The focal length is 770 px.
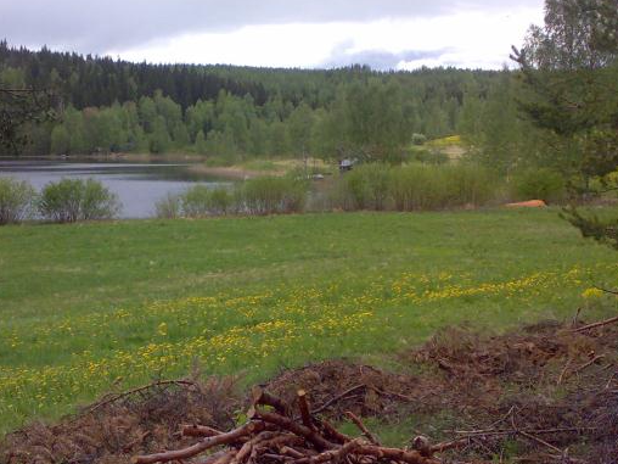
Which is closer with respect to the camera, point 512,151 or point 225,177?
point 512,151

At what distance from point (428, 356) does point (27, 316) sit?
1161 cm

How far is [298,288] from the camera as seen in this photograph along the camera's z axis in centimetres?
1740

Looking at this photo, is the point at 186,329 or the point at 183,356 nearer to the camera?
the point at 183,356

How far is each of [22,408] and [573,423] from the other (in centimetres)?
593

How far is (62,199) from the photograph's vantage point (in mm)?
44042

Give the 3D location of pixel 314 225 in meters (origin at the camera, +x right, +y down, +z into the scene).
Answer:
(0.25, -0.28, 36.40)

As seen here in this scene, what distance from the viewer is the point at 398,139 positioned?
2589 inches

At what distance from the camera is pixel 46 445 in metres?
6.14

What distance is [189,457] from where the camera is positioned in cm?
422

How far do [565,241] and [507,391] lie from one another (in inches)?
742

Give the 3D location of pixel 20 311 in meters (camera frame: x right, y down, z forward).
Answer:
(-7.07, 1.93, 18.33)

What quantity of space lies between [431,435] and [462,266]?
538 inches

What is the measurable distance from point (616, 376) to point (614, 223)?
9.69 ft

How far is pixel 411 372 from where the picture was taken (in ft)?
28.2

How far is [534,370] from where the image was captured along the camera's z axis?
802 centimetres

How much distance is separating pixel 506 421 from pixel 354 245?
21.1 metres

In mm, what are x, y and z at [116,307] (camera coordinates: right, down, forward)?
(-4372, 1711, 17116)

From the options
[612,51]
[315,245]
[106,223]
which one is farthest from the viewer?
[106,223]

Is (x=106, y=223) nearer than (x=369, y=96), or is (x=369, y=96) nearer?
(x=106, y=223)

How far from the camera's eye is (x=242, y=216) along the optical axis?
44.3 meters

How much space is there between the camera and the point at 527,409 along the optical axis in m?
6.49

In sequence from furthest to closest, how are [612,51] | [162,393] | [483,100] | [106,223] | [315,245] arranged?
1. [483,100]
2. [106,223]
3. [315,245]
4. [612,51]
5. [162,393]
